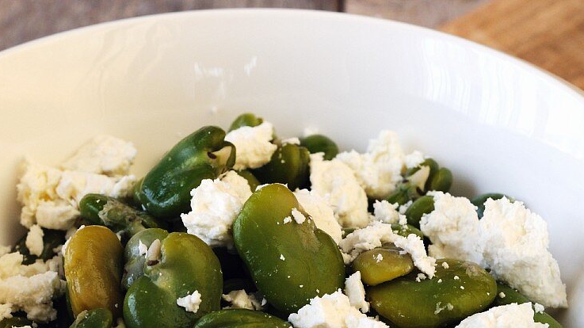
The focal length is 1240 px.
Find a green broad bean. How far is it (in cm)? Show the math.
Pixel: (433, 297)
Edges: (375, 310), (495, 283)
Span in the image = √((495 - 375)² + (310 - 283)²) = 123 px
Actual span ≈ 2.5 cm
Depth = focal length × actual span / span in the image = 1240 × 2.5 / 123 = 25.2 cm
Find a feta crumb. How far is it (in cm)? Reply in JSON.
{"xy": [2, 288], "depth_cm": 26.5}
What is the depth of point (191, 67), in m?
0.319
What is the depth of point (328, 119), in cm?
32.5
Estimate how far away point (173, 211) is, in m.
0.272
